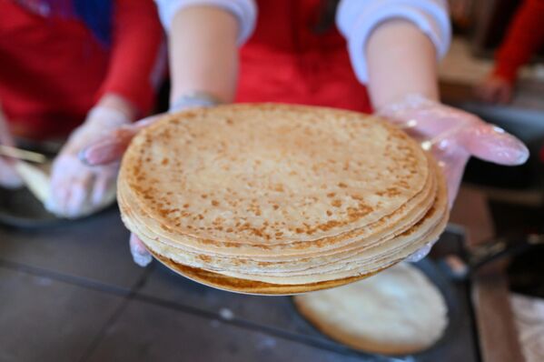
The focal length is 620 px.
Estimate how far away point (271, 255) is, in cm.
36.9
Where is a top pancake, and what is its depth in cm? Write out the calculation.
Position in the image: (270, 173)
Opposite edges: (120, 175), (428, 170)
Size in pixels = sqrt((428 - 120)^2 + (175 - 170)^2) = 308 px
True size: about 21.5 cm
Distance = focal length * true size / size in pixels = 620 * 21.5 / 308 = 43.3 cm
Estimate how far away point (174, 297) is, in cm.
55.5
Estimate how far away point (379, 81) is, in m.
0.56
